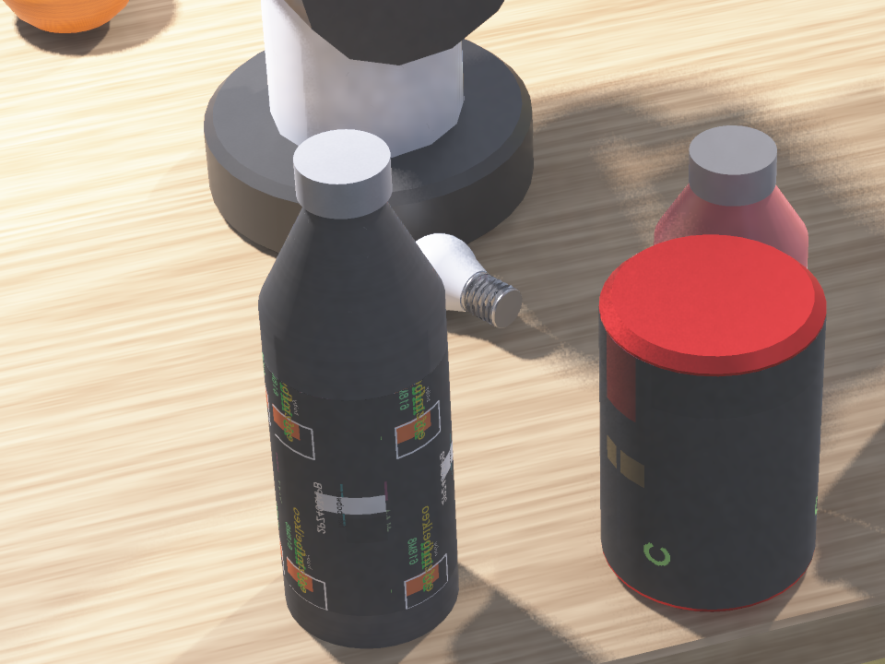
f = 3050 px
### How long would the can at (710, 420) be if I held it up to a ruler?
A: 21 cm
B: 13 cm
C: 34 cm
B

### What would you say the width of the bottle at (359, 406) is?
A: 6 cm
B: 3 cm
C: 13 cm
A

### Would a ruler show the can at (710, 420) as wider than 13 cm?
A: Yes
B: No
B

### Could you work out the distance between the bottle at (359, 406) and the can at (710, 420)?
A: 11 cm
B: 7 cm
A

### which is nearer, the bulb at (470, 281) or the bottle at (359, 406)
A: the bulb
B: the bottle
B

